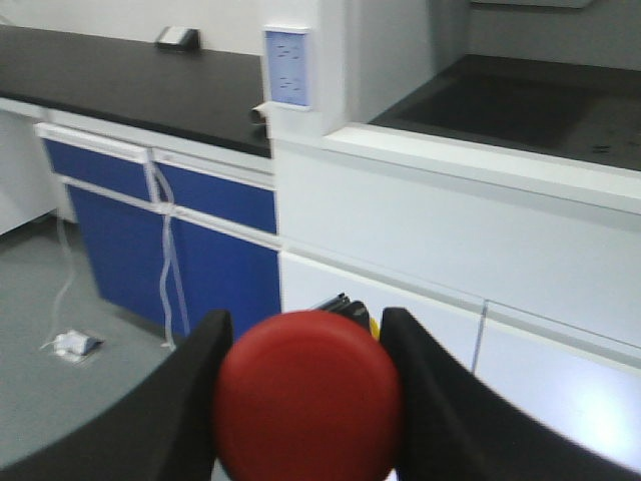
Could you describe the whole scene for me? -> A dark gripper with a rounded red part reaches in from the bottom of the view, in front of white panels. To the left are blue panels with white trim under a dark countertop, with pale cables hanging down to a grey floor. Another dark surface sits behind a white ledge on the right.
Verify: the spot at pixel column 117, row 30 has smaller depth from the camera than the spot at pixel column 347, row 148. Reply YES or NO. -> NO
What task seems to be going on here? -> Possibly handling a small black and yellow item, but it's unclear.
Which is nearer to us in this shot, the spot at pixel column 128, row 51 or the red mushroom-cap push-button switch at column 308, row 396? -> red mushroom-cap push-button switch at column 308, row 396
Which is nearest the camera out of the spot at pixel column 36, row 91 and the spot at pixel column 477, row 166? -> spot at pixel column 477, row 166
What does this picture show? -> It shows a room with white and blue panelled counters with dark tops, seen from behind a dark gripper with a round red part at the bottom.
